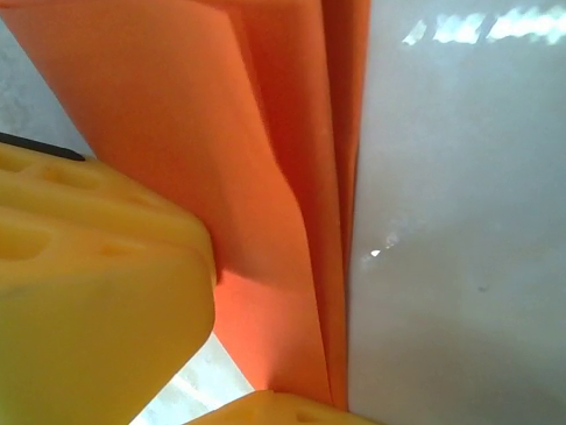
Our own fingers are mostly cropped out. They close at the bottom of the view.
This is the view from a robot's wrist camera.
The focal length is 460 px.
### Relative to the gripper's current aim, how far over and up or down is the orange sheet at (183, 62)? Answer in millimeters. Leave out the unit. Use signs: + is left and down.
[+15, -67]

